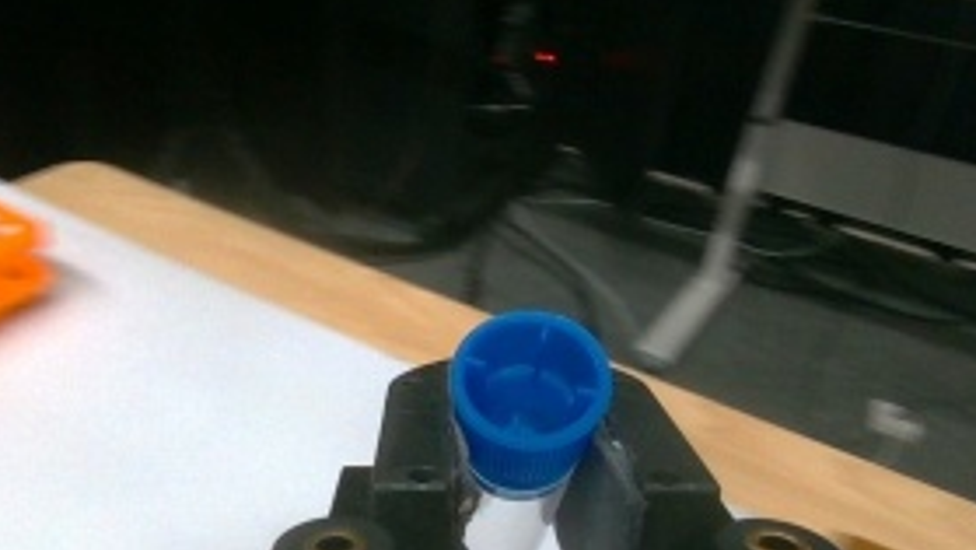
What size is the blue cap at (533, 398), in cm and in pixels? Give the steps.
Real size ≈ 2.0 cm
Endpoints: (512, 312), (555, 486)
Size in pixels = sqrt((555 - 512)^2 + (486 - 312)^2) = 179 px
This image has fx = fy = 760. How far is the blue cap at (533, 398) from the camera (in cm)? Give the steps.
Distance = focal length * real size / size in pixels = 760 * 2.0 / 179 = 8.5 cm
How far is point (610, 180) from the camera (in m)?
1.809
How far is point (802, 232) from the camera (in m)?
1.912
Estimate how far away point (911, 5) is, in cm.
138.5
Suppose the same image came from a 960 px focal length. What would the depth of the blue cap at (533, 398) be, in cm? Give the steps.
Distance = focal length * real size / size in pixels = 960 * 2.0 / 179 = 10.7 cm
